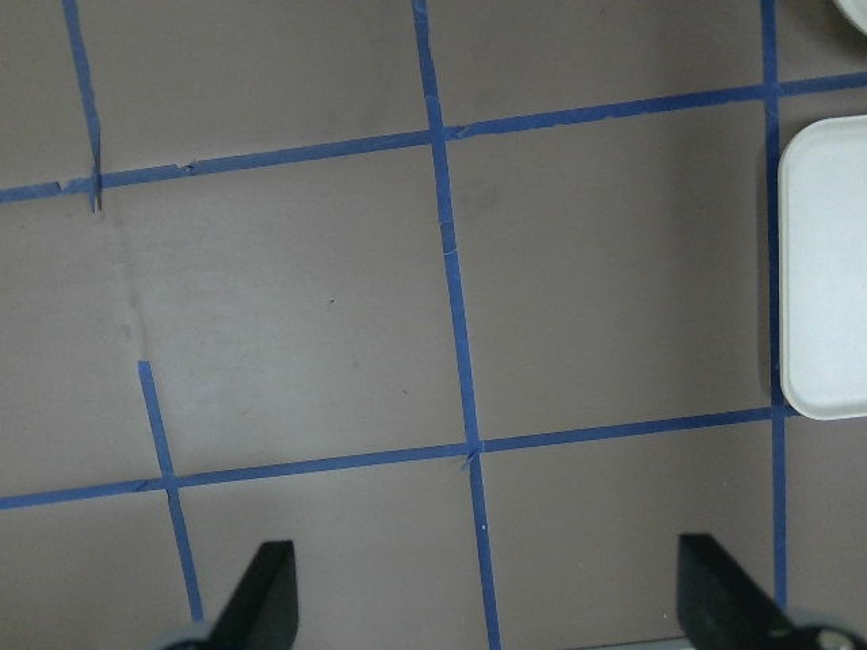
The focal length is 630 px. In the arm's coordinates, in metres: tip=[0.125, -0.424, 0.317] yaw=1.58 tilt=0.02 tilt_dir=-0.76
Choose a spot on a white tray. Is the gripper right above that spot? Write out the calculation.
White tray: at (822, 165)
Where the gripper would land: (460, 345)
Offset right in the picture ≈ 0.266 m
Offset up in the picture ≈ 0.128 m
Picture right, in the arm's axes = (cos(yaw), sin(yaw)) = (cos(1.58), sin(1.58)) = (-0.009, 1.000)
Picture up, in the arm's axes = (-sin(yaw), cos(yaw)) = (-1.000, -0.009)
Move = offset right × picture right + offset up × picture up = 0.266 × (-0.009, 1.000) + 0.128 × (-1.000, -0.009) = (-0.130, 0.265) m
Goal = tip + move = (0.125, -0.424) + (-0.130, 0.265) = (-0.005, -0.159) m
Length of the move = √((-0.130)² + 0.265²) = 0.295 m
Lined up (within 0.02 m)? 0.295 ≥ 0.02, so no
